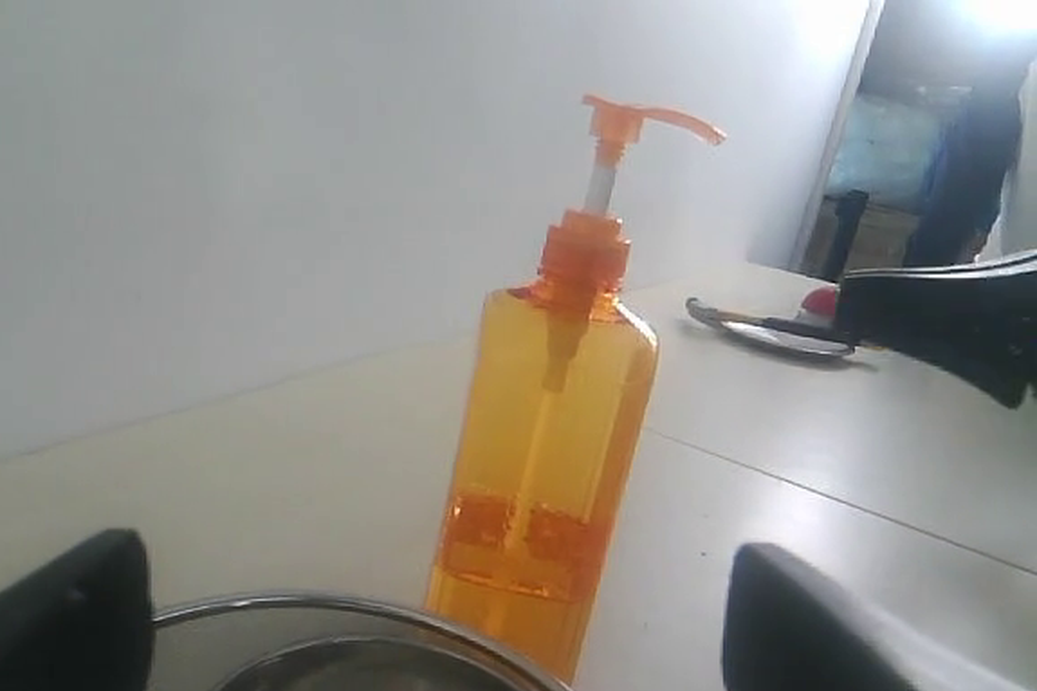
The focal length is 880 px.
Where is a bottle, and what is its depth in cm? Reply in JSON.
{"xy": [565, 365], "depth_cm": 34.0}
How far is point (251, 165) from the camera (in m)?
0.66
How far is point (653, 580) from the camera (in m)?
0.57
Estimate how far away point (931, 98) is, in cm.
286.0
